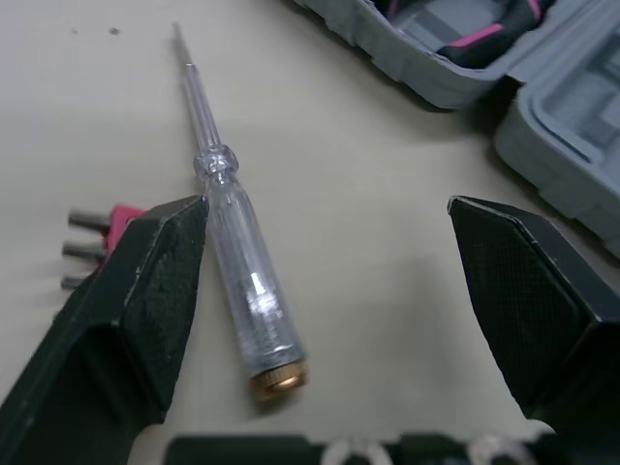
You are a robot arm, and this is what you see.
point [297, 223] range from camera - 12 cm.
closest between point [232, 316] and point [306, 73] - Point [232, 316].
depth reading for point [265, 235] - 11 cm.
